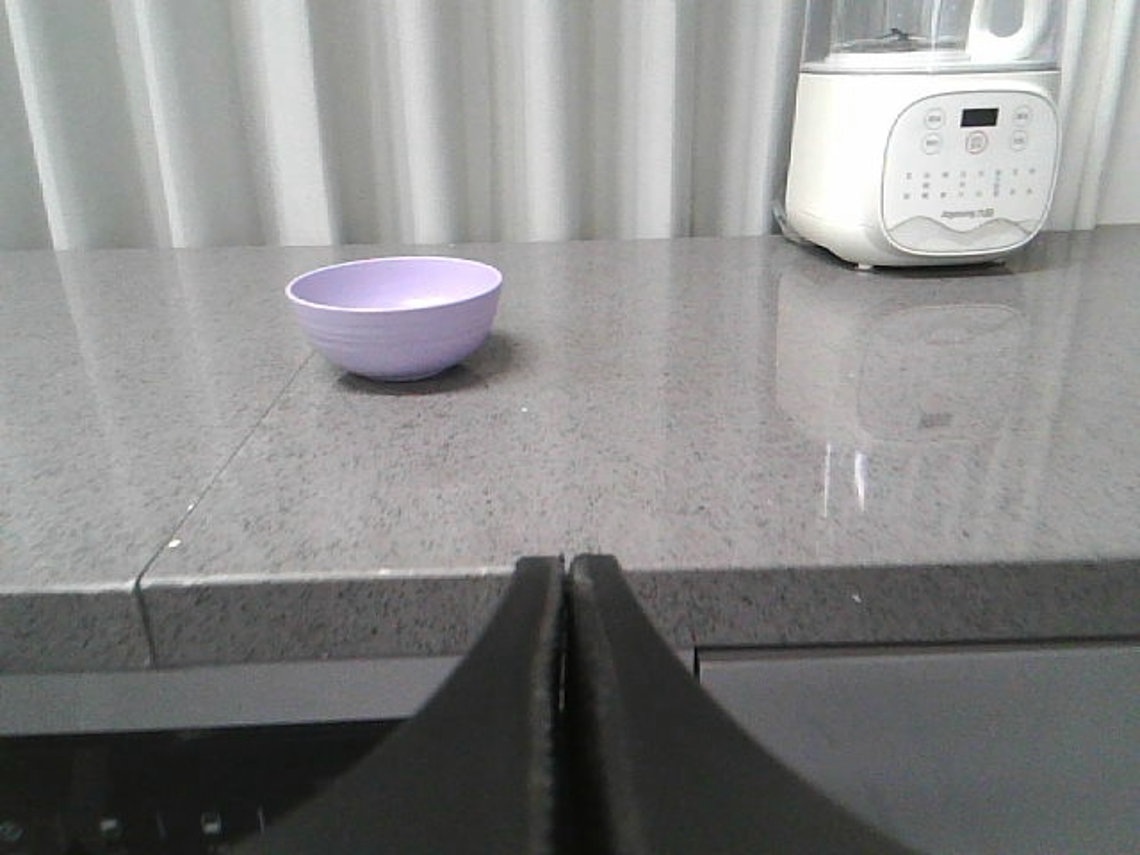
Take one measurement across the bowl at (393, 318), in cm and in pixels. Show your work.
True size ≈ 11.3 cm
Edge pixels: (298, 318), (492, 318)
Size in pixels = 492 - 298 = 194 px
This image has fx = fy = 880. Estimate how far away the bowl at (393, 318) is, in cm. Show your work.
Distance from the camera = focal length × true size / size in pixels = 880 × 11.3 / 194 = 51.3 cm
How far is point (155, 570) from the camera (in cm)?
35.9
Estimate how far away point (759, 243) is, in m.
0.913
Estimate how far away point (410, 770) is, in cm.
6.9
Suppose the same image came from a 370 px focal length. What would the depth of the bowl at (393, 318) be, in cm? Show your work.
Distance from the camera = focal length × true size / size in pixels = 370 × 11.3 / 194 = 21.6 cm
